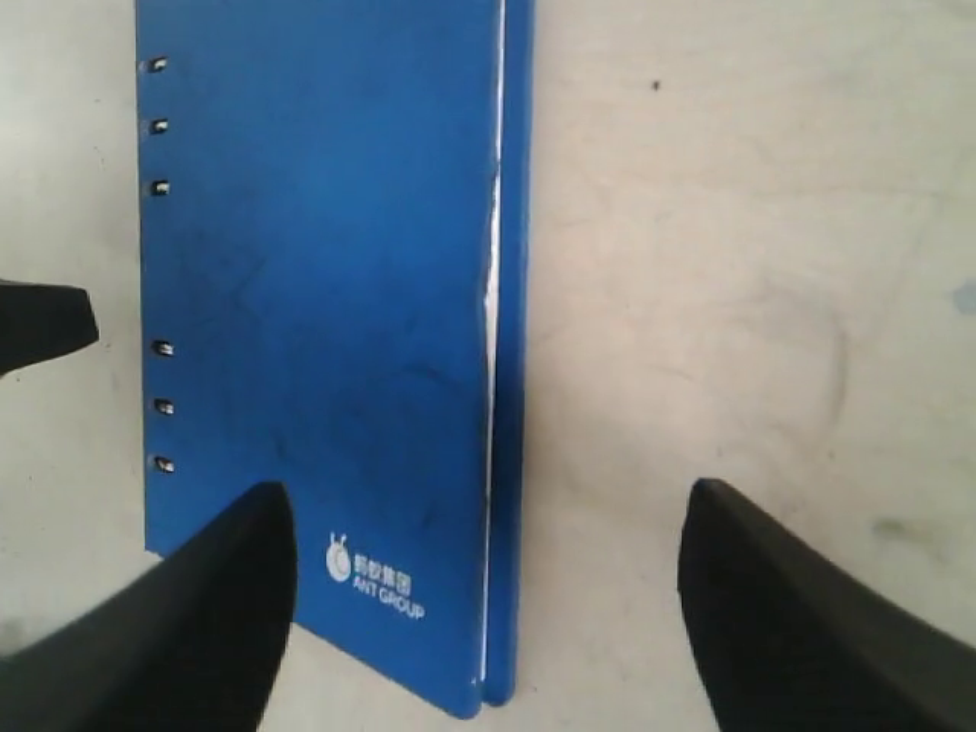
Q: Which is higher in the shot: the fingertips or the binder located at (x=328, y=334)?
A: The binder located at (x=328, y=334).
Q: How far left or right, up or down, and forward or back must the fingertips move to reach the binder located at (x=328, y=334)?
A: 1.5 in left; 0.2 in up; 3.0 in forward.
